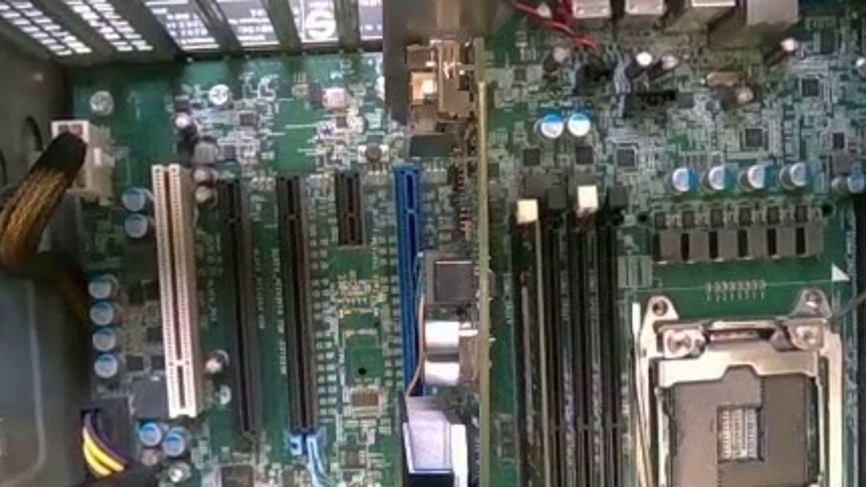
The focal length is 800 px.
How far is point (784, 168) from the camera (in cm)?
27.6
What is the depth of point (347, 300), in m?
0.281
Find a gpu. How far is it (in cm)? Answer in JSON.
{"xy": [440, 455], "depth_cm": 14.4}
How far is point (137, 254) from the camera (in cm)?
27.7
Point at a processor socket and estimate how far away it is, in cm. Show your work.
Position in the image: (738, 435)
Opposite edges: (641, 430), (843, 425)
Size in the image = sqrt((843 - 641)^2 + (430 - 425)^2) = 202 px
Actual size: about 7.4 cm
Distance from the camera = focal length * actual size / size in the image = 800 * 7.4 / 202 = 29.3 cm
